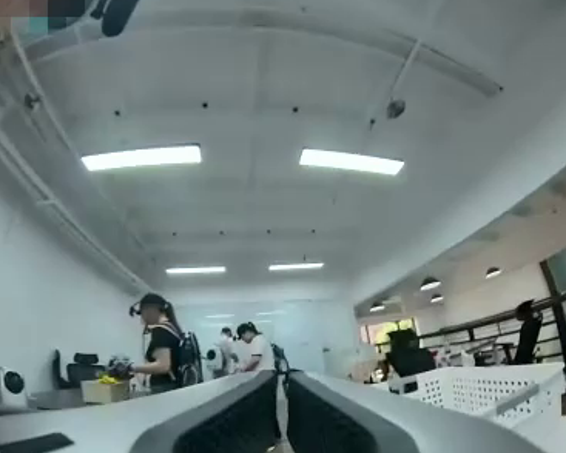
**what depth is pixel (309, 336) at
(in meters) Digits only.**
5.3

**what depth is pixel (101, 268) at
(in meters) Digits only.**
3.7

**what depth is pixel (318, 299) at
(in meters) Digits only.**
5.8

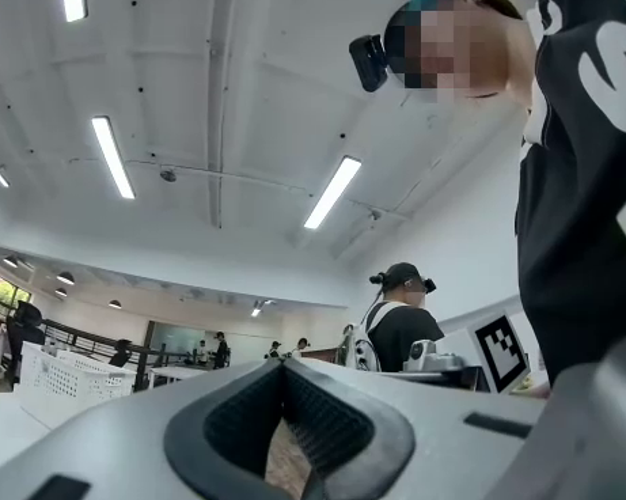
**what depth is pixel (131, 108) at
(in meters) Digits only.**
1.7

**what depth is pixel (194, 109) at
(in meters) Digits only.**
2.0

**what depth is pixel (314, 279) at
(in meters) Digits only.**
3.9

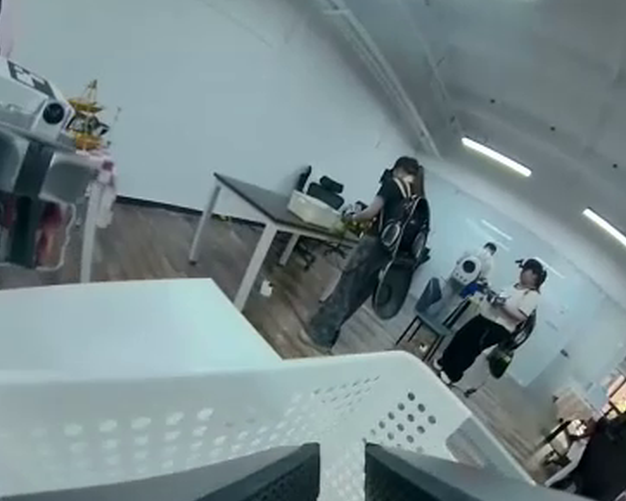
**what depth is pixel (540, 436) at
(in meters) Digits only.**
2.2

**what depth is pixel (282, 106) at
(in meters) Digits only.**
3.2

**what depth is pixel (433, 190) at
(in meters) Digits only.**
5.1

